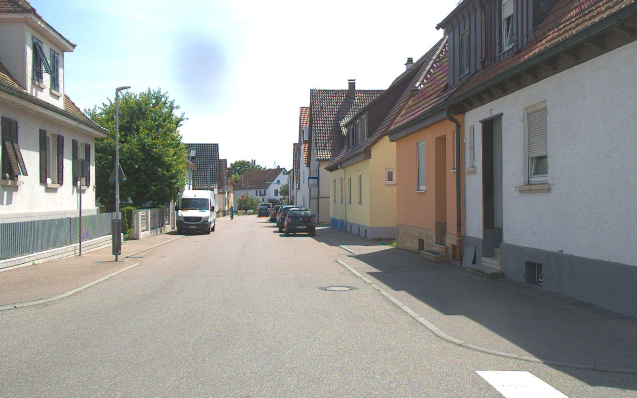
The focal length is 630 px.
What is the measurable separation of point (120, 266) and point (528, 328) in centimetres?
1208

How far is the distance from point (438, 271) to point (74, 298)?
7.49m

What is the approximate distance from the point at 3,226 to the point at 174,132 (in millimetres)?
24239

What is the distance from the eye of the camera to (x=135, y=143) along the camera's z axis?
34941mm

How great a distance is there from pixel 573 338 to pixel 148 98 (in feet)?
117

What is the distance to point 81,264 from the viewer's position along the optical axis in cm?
1725

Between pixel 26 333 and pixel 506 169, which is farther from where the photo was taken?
pixel 506 169

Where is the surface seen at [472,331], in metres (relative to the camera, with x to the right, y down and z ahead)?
(1.90, 1.55, 7.79)

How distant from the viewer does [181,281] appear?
13.3 m

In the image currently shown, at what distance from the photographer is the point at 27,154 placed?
1940cm

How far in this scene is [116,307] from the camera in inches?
388

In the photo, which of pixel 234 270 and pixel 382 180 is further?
pixel 382 180

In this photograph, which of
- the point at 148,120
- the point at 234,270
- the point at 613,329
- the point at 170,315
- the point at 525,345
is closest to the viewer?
the point at 525,345

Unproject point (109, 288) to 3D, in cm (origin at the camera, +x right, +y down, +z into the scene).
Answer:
(-403, 166, 1228)

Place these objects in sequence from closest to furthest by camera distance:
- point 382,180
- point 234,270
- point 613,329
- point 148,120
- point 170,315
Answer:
point 613,329 < point 170,315 < point 234,270 < point 382,180 < point 148,120

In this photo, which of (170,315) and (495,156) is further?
(495,156)

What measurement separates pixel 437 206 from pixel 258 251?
7505mm

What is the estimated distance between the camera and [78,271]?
1531 cm

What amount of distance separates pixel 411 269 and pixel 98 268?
25.9 ft

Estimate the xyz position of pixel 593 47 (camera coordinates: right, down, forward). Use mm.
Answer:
(3980, -2095, 9184)

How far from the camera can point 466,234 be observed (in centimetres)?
1507

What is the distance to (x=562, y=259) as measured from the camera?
10281 millimetres

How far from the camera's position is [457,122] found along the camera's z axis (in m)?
15.1
